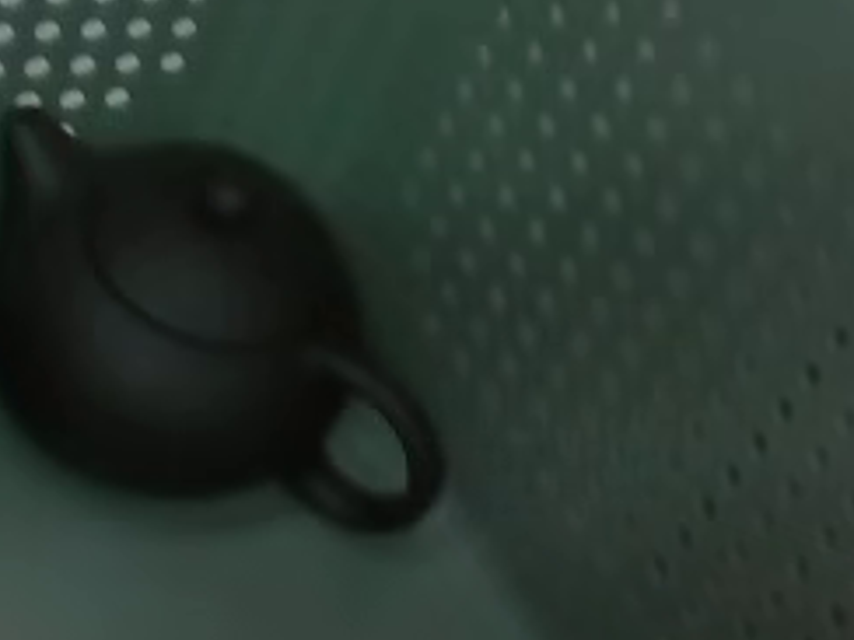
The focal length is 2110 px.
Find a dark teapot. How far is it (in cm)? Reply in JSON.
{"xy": [173, 323], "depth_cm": 39.5}
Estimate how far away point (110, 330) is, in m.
0.399
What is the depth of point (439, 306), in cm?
44.6
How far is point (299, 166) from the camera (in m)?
0.466
